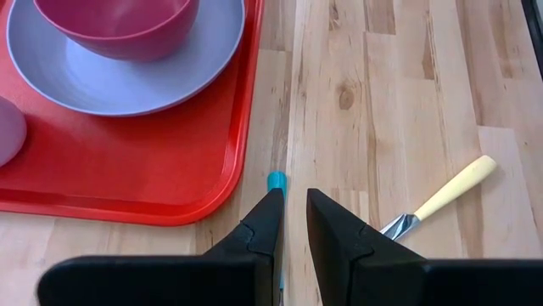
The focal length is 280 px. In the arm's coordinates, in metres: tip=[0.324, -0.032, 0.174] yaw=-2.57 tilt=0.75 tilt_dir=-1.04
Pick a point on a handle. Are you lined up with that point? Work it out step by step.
Handle: pixel (476, 172)
Going straight down, the gripper lands at: (278, 245)
Offset right in the image ~ 0.208 m
Offset up in the image ~ 0.070 m
Image right, in the arm's axes = (cos(yaw), sin(yaw)) = (cos(-2.57), sin(-2.57)) = (-0.841, -0.541)
Image up, in the arm's axes = (-sin(yaw), cos(yaw)) = (0.541, -0.841)
Move = offset right * image right + offset up * image up = 0.208 * (-0.841, -0.541) + 0.070 * (0.541, -0.841) = (-0.137, -0.171) m
Goal = tip + move = (0.324, -0.032) + (-0.137, -0.171) = (0.187, -0.203) m
Distance to move = sqrt((-0.137)**2 + (-0.171)**2) = 0.219 m
Lined up (within 0.02 m)? 0.219 >= 0.02, so no
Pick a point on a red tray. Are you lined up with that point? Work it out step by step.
Red tray: pixel (146, 170)
Going straight down, the gripper lands at: (278, 245)
Offset right in the image ~ -0.136 m
Offset up in the image ~ 0.072 m
Image right, in the arm's axes = (cos(yaw), sin(yaw)) = (cos(-2.57), sin(-2.57)) = (-0.841, -0.541)
Image up, in the arm's axes = (-sin(yaw), cos(yaw)) = (0.541, -0.841)
Move = offset right * image right + offset up * image up = -0.136 * (-0.841, -0.541) + 0.072 * (0.541, -0.841) = (0.153, 0.013) m
Goal = tip + move = (0.324, -0.032) + (0.153, 0.013) = (0.477, -0.019) m
Distance to move = sqrt(0.153**2 + 0.013**2) = 0.154 m
Lined up (within 0.02 m)? 0.154 >= 0.02, so no
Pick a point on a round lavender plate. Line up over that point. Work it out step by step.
Round lavender plate: pixel (100, 86)
Going straight down, the gripper lands at: (278, 245)
Offset right in the image ~ -0.197 m
Offset up in the image ~ 0.165 m
Image right, in the arm's axes = (cos(yaw), sin(yaw)) = (cos(-2.57), sin(-2.57)) = (-0.841, -0.541)
Image up, in the arm's axes = (-sin(yaw), cos(yaw)) = (0.541, -0.841)
Move = offset right * image right + offset up * image up = -0.197 * (-0.841, -0.541) + 0.165 * (0.541, -0.841) = (0.255, -0.032) m
Goal = tip + move = (0.324, -0.032) + (0.255, -0.032) = (0.579, -0.064) m
Distance to move = sqrt(0.255**2 + (-0.032)**2) = 0.257 m
Lined up before moving (within 0.02 m)? 0.257 >= 0.02, so no
